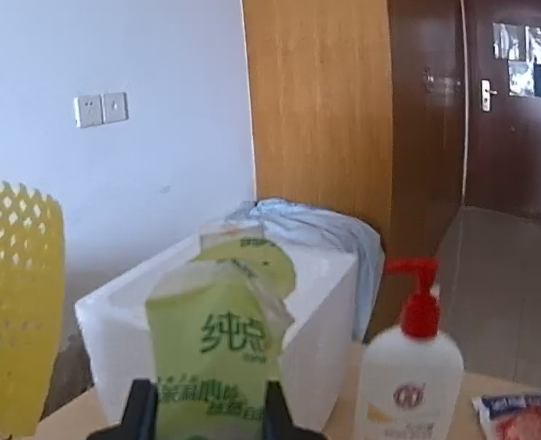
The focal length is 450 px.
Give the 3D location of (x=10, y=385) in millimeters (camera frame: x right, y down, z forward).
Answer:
(-102, 64, 148)

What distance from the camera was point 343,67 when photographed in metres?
1.546

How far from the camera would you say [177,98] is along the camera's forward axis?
1.421 metres

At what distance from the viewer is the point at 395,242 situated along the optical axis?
1734 mm

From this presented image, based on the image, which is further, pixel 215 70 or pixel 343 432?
pixel 215 70

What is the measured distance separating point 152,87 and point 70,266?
1.967ft

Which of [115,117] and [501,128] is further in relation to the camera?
[501,128]

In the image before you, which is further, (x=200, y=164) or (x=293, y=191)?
(x=293, y=191)

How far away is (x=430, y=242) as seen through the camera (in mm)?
2461

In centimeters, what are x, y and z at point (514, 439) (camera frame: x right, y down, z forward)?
(22.9, 18.5, 32.8)

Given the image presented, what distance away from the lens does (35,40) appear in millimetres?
951

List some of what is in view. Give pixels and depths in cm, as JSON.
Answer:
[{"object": "green tissue pack", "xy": [215, 402], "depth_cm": 9.2}]

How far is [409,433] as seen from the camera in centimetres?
30.0

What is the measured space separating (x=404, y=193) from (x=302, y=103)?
1.786 feet

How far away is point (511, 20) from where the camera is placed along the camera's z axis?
3.103 meters

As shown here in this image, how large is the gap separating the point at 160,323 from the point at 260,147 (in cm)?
174.5

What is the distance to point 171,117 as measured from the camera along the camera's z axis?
1.408 metres

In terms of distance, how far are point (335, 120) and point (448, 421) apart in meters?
1.422
